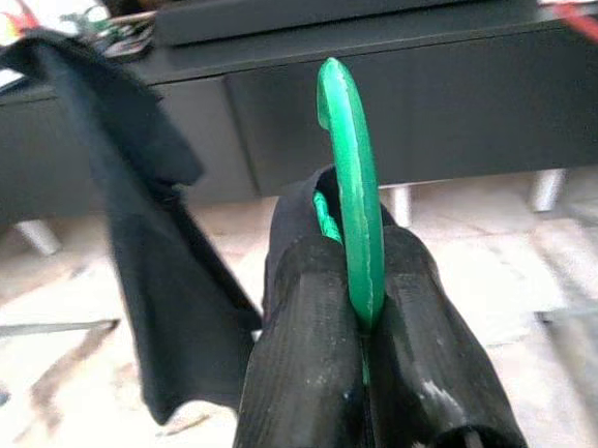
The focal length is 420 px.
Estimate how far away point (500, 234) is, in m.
1.12
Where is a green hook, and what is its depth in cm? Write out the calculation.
Location: (342, 119)
Endpoints: (331, 58), (377, 318)
Apparent size = √((377 - 331)² + (318 - 58)²) = 264 px
Actual size ≈ 4.6 cm
Distance from the camera = focal length · actual size / apparent size = 420 · 4.6 / 264 = 7.3 cm
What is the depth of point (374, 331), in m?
0.07
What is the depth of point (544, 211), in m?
1.16
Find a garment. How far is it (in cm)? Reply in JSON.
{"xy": [142, 195], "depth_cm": 31.3}
